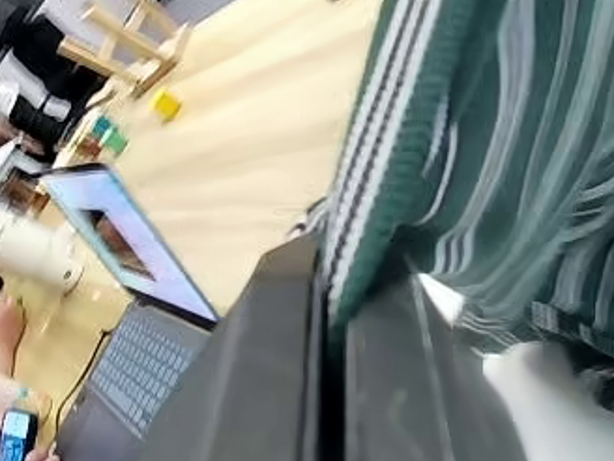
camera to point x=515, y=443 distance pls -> 6.3 cm
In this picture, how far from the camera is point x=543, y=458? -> 31.0 cm
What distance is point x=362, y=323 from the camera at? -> 7.1 cm
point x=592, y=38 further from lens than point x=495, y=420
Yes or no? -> yes
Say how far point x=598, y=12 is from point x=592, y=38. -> 0.6 cm
